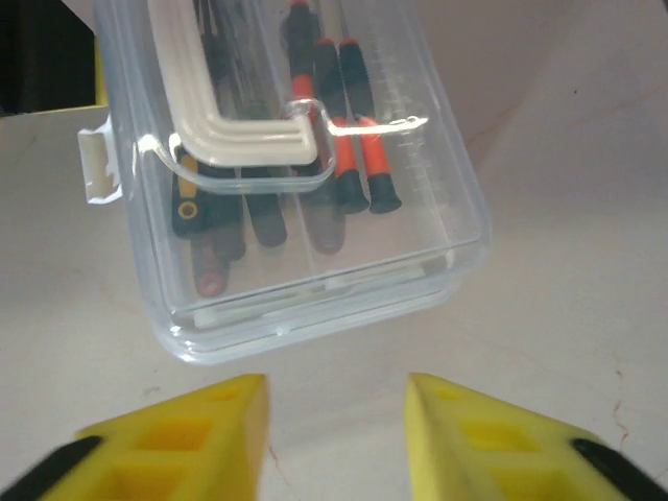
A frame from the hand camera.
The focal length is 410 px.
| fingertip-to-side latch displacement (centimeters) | left 14.5 / up 0.5 / forward 17.4 |
